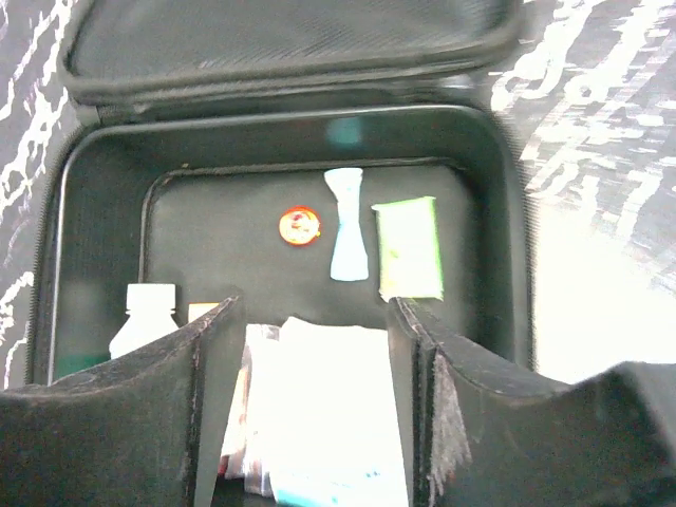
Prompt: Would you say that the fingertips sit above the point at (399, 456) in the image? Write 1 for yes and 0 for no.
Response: 1

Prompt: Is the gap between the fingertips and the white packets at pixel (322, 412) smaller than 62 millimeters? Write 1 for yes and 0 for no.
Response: 0

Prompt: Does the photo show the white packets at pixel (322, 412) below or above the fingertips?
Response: below

